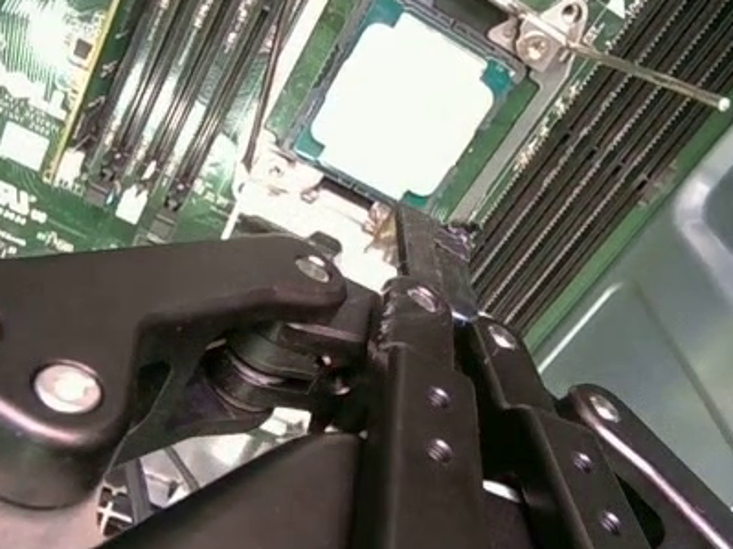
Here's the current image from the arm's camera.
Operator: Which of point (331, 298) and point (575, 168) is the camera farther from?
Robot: Point (575, 168)
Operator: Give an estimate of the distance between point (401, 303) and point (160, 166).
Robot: Approx. 130 mm
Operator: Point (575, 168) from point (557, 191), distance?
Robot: Approx. 9 mm
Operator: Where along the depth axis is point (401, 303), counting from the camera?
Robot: Approx. 120 mm
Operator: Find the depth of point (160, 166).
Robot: Approx. 223 mm
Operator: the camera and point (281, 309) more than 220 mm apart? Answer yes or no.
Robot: No
